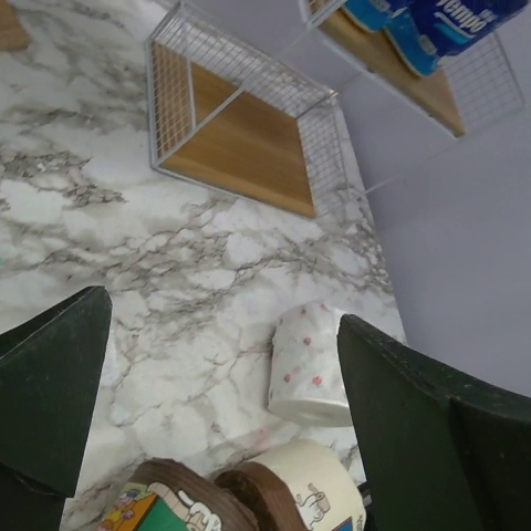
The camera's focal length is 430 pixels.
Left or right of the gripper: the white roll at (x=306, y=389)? Right.
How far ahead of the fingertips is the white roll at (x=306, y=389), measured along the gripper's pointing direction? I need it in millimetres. Roughly 117mm.
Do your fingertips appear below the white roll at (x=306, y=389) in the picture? No.
